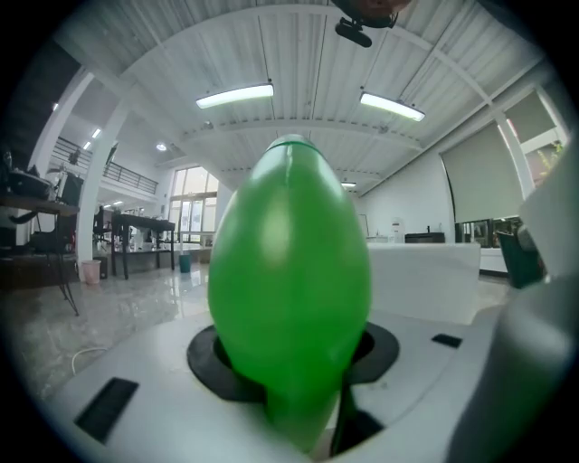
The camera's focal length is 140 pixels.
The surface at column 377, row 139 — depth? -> 2.66 m
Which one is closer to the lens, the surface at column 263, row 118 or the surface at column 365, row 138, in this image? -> the surface at column 263, row 118
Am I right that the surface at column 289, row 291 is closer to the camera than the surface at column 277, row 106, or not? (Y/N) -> Y
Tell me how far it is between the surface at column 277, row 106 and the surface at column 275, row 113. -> 0.18 m
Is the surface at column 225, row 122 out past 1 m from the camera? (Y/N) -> Y
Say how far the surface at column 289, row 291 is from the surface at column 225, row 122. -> 3.60 m
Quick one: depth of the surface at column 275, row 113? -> 2.22 m
